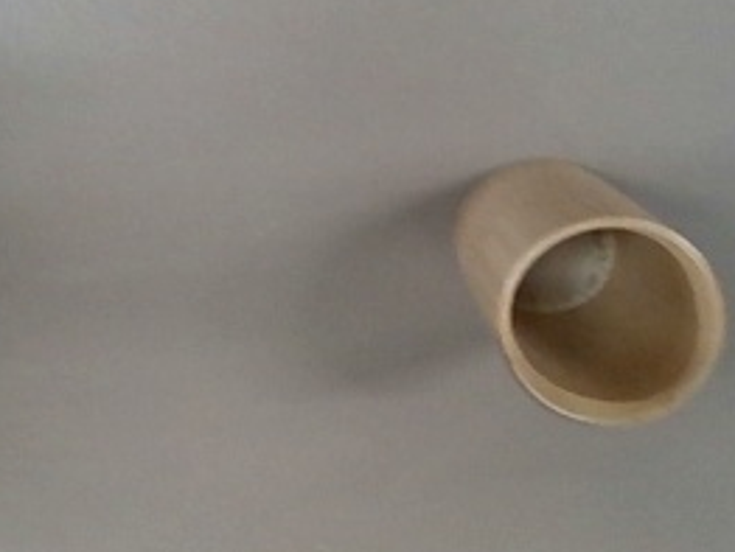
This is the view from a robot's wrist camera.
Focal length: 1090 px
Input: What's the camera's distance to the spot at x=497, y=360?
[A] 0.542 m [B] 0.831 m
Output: [A] 0.542 m
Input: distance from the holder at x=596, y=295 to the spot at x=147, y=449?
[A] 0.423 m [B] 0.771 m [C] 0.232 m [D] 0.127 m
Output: [C] 0.232 m
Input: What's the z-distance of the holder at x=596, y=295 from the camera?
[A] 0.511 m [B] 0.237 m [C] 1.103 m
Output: [A] 0.511 m
